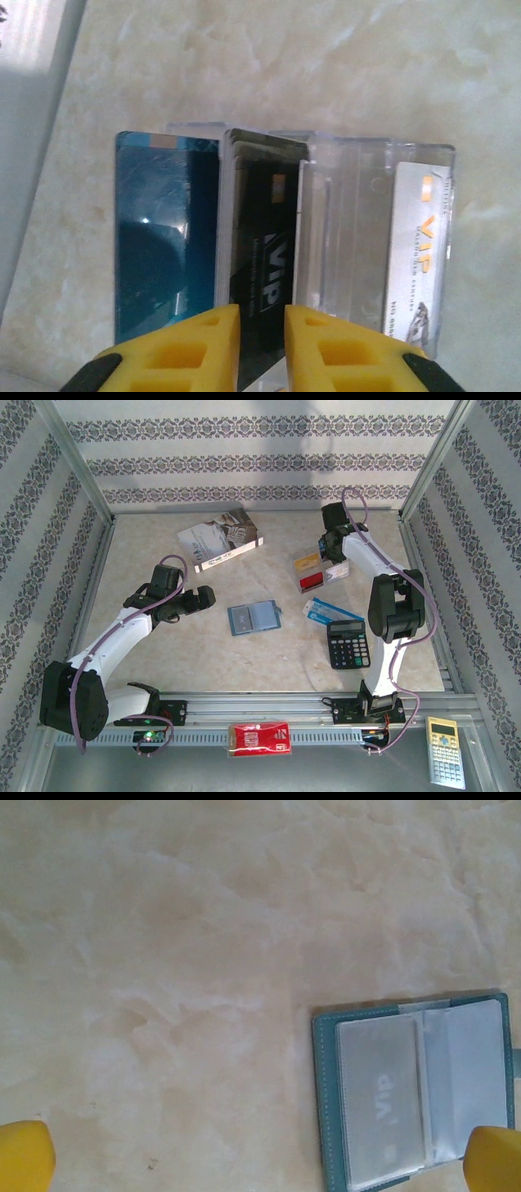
Please report the distance between the lens and the silver card seen at [380, 1101]. Answer in cm. No need to be exact. Say it as you would aloud. twenty-three centimetres
If you stretched a string from the spot at [338, 1147] straight to the silver card seen at [380, 1101], how long would it be, in cm? No need to be exact. Say it as you would aloud. four centimetres
Find the distance between the spot at [102, 810] and the spot at [102, 993]. Answer in cm. No need to be exact. Say it as you would aloud. eight centimetres
What distance separates the spot at [337, 1117] from the camera, in cm? No need to be exact. Say it as you would aloud. twenty-two centimetres
